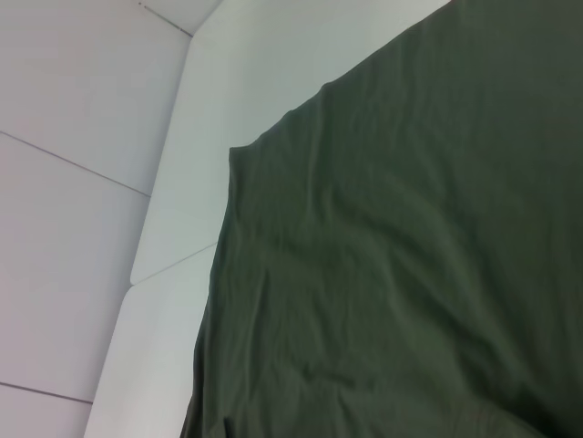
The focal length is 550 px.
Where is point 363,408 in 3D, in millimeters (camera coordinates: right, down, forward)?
(48, 137, 407)

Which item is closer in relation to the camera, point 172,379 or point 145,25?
point 172,379

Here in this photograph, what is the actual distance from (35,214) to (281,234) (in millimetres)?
542

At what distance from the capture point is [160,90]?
3.755ft

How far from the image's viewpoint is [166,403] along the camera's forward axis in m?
0.680

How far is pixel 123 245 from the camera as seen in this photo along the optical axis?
39.99 inches

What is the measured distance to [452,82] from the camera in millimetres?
465

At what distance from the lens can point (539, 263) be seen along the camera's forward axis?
33.6 centimetres

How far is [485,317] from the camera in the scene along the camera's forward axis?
0.349m

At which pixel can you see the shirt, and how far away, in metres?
(410, 256), 0.427 metres

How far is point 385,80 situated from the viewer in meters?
0.546

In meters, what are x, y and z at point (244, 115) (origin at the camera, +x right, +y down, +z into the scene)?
(-0.077, -0.156, 0.815)

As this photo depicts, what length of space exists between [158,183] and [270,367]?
0.605 meters

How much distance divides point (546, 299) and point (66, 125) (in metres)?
0.914

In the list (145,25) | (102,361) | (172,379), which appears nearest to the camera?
(172,379)

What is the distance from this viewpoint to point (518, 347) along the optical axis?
326 millimetres

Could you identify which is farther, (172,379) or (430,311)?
(172,379)

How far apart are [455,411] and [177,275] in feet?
1.759
